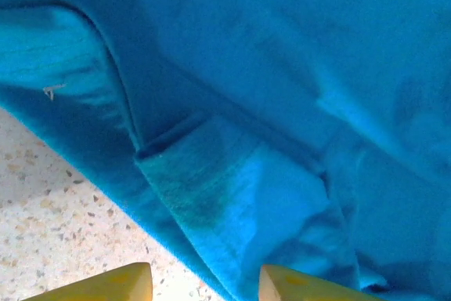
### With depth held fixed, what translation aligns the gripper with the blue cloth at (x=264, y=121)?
In the plane normal to the approach direction, the tool must move to align with the blue cloth by 1.0 inches right and 1.1 inches up.

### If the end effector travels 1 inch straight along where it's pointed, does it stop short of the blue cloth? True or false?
True

